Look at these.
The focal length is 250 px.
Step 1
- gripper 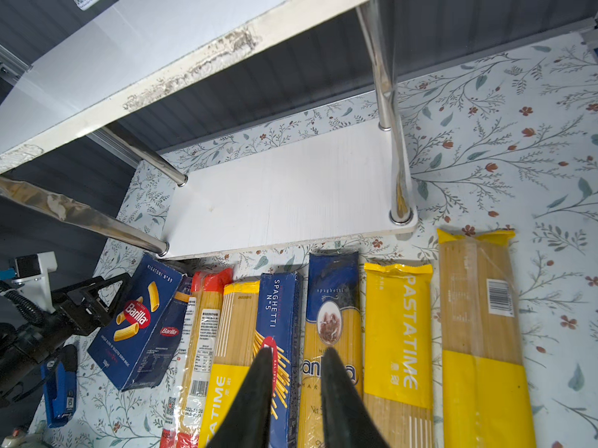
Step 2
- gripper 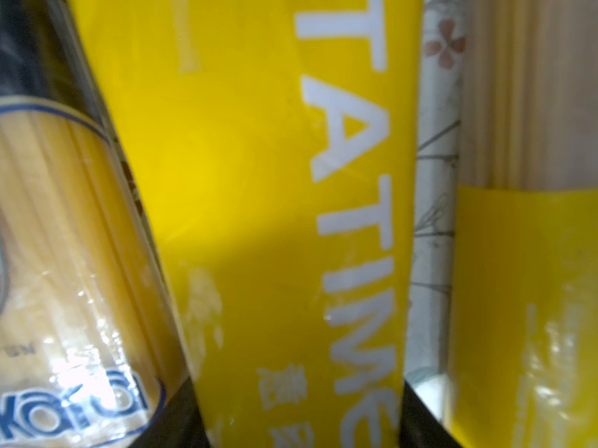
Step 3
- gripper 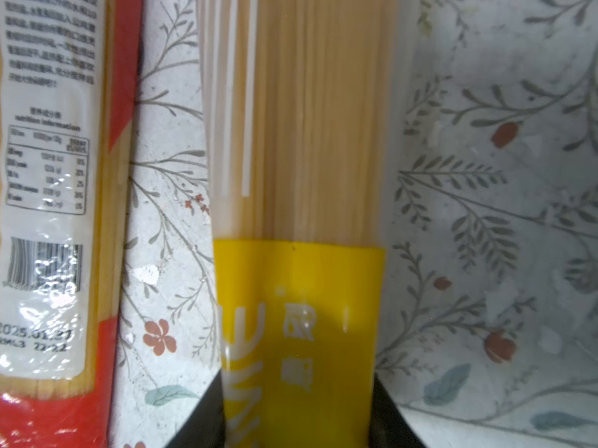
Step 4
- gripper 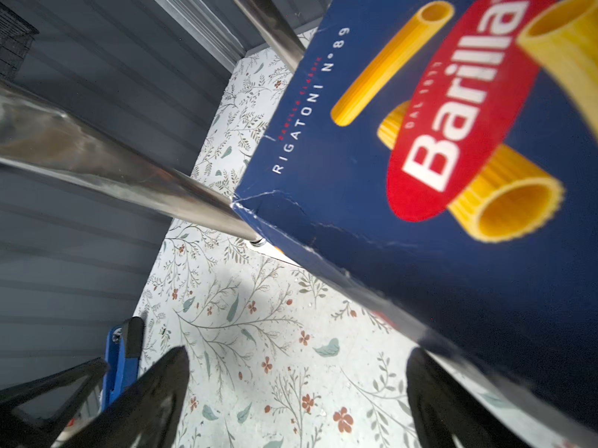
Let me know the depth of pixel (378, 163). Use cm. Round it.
The depth is 10 cm.
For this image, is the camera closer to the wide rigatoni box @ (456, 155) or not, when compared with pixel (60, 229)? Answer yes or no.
Yes.
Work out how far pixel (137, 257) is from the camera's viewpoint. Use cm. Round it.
That's 54 cm.
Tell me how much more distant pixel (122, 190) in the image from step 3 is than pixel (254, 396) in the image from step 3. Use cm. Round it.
It's 6 cm deeper.
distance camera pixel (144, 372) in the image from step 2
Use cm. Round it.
The camera is 8 cm from pixel (144, 372) in the image from step 2.
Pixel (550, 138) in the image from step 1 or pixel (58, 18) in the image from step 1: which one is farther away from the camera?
The farther one is pixel (58, 18) in the image from step 1.
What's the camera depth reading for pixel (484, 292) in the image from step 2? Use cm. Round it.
Its depth is about 7 cm.
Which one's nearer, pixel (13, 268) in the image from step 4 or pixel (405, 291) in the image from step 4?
Pixel (405, 291) in the image from step 4 is closer to the camera.
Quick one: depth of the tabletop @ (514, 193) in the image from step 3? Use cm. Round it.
Maybe 10 cm.
